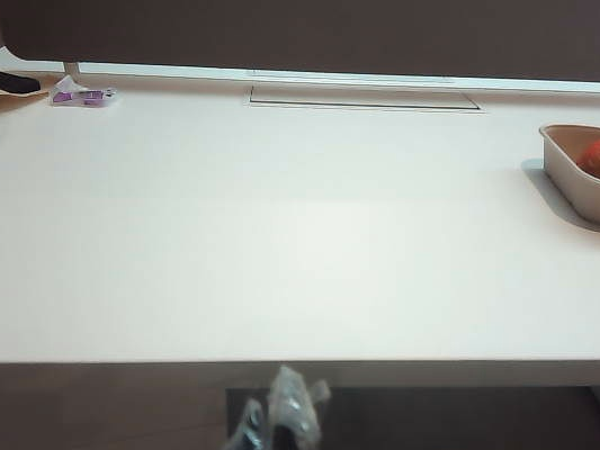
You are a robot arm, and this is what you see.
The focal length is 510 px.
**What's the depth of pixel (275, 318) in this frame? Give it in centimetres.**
35.5

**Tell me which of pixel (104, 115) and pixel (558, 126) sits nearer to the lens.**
pixel (558, 126)

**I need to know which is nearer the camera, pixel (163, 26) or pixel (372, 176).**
pixel (372, 176)

